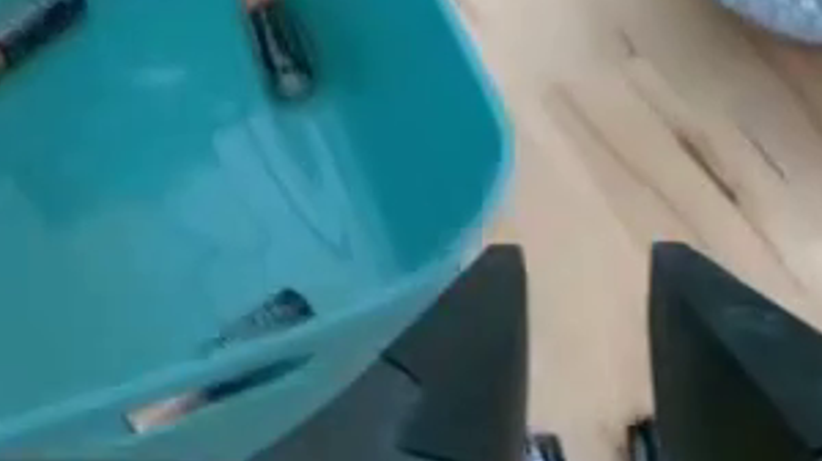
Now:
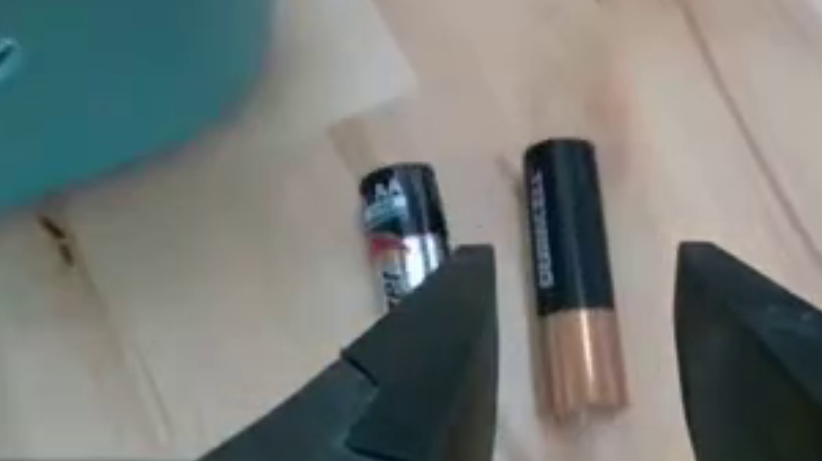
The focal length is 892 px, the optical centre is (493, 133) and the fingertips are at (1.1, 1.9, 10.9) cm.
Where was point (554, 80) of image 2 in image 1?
[643, 367]
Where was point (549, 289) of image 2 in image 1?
out of view
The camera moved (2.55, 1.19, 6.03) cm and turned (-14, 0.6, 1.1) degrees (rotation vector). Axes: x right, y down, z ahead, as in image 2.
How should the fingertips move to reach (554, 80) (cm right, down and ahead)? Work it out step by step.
Match in image 1: (643, 367)
Lens distortion: small
With the camera's turn undone = (643, 367) rotated by (14, -0.6, -1.1) degrees = (631, 141)
Shift in x = 631 - 554 = 77 px
Pixels from centre = 631 - 493 = 138 px
Depth = (focal length · move right - pixels from centre · move ahead) / shift = (892 · 2.55 - 138 · 6.03) / 77 = (2274.6 - 832.14) / 77 = 1442.46 / 77 = 18.7 cm
Right of the camera = (x - centre x) · depth / focal length = (554 - 493) · 18.7 / 892 = 1.3 cm
Down from the camera = (y - centre y) · depth / focal length = (80 - 133) · 18.7 / 892 = -1.1 cm
From the fingertips = (right, down, depth) - fingertips = (1.3, -1.1, 18.7) - (1.1, 1.9, 10.9) = (0.2, -3.0, 7.8) cm
Between the fingers? no
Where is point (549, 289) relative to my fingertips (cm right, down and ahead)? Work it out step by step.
Match in image 1: out of view, so can't triangulate
Estimated depth ≈ 15.5 cm
Right of the camera = (x - centre x) · depth / focal length = (549 - 493) · 15.5 / 892 = 1.0 cm
Down from the camera = (y - centre y) · depth / focal length = (289 - 133) · 15.5 / 892 = 2.7 cm
From the fingertips = (right, down, depth) - fingertips = (1.0, 2.7, 15.5) - (1.1, 1.9, 10.9) = (-0.1, 0.8, 4.6) cm
Between the fingers? no
